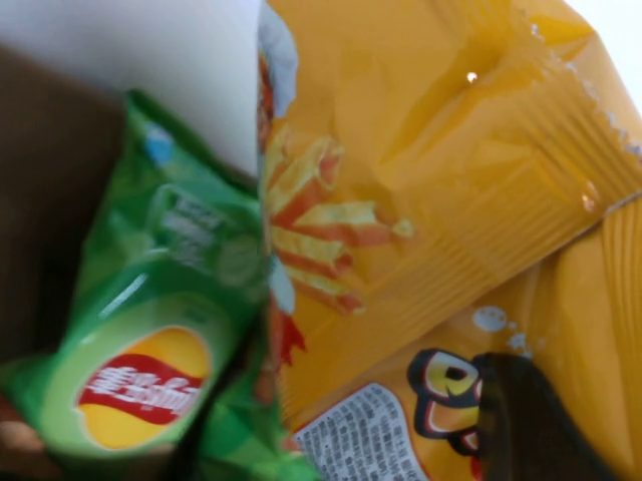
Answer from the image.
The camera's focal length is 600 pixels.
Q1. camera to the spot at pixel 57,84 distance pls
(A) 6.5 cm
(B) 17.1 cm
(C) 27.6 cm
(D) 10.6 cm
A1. C

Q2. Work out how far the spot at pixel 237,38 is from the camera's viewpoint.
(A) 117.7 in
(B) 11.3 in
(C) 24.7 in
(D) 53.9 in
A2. B

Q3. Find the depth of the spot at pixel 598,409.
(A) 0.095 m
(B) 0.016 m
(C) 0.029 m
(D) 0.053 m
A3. A

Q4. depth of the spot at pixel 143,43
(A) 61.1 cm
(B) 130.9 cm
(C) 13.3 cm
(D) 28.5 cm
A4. D

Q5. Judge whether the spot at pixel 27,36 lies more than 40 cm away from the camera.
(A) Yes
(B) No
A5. B

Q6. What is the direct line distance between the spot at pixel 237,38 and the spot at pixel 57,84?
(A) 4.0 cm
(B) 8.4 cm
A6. B

